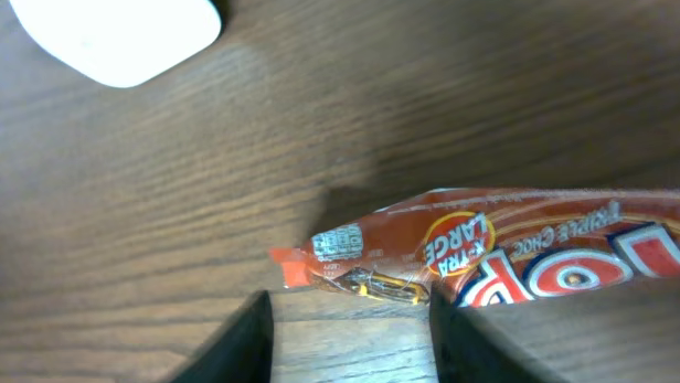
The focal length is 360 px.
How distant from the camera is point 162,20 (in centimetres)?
19.2

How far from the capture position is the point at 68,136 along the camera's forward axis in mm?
248

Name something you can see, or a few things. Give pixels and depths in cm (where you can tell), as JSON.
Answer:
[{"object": "orange packet", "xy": [509, 249]}, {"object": "white scanner", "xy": [114, 33], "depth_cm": 19.1}, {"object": "table", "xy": [433, 100], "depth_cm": 17.6}]

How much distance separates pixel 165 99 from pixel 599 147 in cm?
23.9

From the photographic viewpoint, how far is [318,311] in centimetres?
17.8

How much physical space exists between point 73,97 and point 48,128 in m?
0.03

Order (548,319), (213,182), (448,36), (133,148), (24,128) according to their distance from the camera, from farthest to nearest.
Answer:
1. (24,128)
2. (133,148)
3. (213,182)
4. (448,36)
5. (548,319)

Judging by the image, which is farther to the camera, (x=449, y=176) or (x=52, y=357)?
(x=52, y=357)

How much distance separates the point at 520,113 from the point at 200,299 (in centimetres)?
19.0

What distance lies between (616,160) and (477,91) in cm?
6.6

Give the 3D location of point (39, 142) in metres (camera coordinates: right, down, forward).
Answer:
(-0.217, -0.035, 0.256)

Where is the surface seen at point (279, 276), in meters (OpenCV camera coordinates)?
(-0.031, 0.044, 0.187)

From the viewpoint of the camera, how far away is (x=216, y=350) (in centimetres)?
6.3

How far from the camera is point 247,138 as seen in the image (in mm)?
205

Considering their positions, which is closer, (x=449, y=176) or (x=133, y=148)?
(x=449, y=176)

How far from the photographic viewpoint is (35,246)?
24.2 cm

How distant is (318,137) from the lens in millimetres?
192

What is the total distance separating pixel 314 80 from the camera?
0.648 feet
